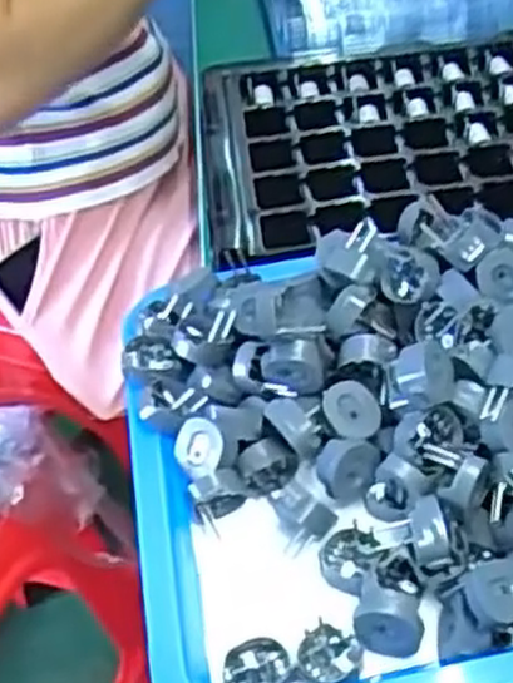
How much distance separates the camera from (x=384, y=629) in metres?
0.386

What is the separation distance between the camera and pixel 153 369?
0.476 meters

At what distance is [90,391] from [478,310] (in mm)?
512

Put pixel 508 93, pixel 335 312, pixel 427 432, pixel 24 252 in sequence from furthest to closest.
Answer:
pixel 24 252 → pixel 508 93 → pixel 335 312 → pixel 427 432

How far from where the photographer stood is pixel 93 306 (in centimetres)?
85.6

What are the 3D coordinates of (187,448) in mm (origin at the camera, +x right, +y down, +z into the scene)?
(-31, 48, 448)

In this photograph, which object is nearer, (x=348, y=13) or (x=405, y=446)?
(x=405, y=446)

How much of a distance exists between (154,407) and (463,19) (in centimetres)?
37.0

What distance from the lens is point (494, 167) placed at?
587 millimetres

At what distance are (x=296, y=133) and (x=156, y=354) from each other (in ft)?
0.677

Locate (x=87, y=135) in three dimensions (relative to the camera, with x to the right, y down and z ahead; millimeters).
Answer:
(-135, -165, 836)

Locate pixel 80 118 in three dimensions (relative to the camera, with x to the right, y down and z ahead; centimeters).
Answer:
(-13.9, -17.7, 82.9)

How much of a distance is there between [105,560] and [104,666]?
13.58 inches

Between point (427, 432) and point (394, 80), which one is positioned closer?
point (427, 432)

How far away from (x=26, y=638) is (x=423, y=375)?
987 mm

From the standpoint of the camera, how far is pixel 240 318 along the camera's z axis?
1.567 ft

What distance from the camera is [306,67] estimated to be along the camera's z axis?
26.36 inches

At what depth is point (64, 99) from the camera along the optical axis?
2.682 feet

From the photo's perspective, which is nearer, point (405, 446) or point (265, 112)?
point (405, 446)

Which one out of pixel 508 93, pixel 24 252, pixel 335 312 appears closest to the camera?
pixel 335 312

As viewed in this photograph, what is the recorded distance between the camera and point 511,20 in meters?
0.672

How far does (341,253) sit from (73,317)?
16.82 inches

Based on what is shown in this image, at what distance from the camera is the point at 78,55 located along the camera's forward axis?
0.727m
